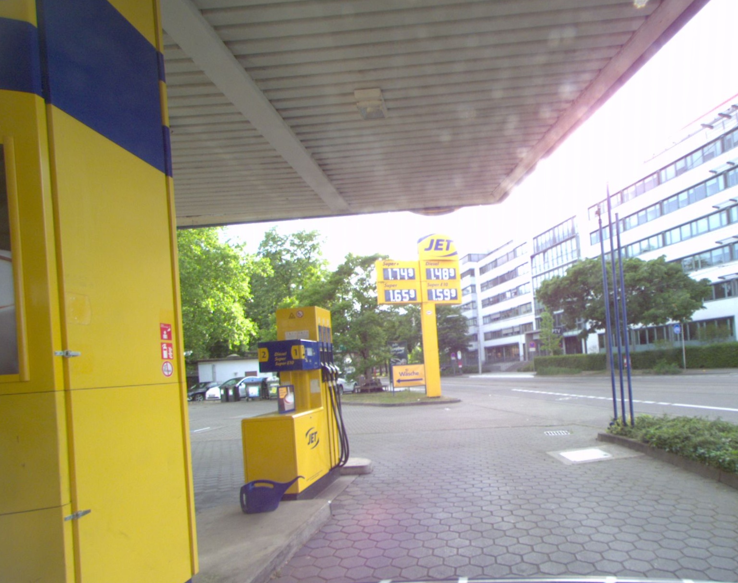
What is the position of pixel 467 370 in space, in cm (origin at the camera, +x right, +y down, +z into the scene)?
(1633, 1280, 6918)

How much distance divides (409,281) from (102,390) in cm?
1881

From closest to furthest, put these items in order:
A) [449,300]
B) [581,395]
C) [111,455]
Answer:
[111,455] < [581,395] < [449,300]

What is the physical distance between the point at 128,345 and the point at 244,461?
254cm

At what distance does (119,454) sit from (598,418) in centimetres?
1228

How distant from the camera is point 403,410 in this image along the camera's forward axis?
17701 mm

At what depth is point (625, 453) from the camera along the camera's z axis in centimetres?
628

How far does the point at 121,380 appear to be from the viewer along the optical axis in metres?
2.65

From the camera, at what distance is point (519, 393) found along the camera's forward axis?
2219 cm

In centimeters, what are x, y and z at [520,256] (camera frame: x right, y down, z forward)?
(2428, -566, 6741)

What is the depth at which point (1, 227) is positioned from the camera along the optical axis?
2.26 m

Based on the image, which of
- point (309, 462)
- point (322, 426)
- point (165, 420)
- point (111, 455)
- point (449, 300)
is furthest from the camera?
point (449, 300)

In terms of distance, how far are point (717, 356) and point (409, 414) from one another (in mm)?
23817

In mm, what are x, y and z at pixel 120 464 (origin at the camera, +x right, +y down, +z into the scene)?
(-1262, 923, 2530)

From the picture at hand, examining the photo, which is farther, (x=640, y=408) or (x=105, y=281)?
(x=640, y=408)

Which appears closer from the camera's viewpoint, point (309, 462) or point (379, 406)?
point (309, 462)

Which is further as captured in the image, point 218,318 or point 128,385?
point 218,318

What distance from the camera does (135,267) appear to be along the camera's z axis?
2.90 meters

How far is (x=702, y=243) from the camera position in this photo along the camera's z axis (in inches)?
1386

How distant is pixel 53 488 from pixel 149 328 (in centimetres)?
98

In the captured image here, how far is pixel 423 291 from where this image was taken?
2098 cm

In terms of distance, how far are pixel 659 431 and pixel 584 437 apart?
89.8 inches

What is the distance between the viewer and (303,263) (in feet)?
209
